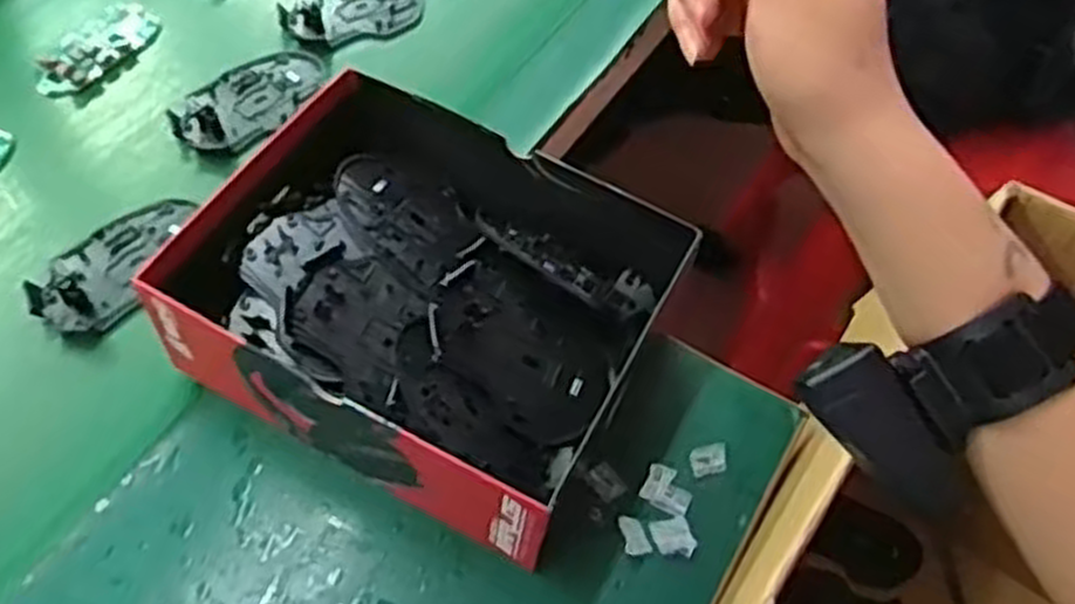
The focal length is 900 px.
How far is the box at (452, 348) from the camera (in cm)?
51.5
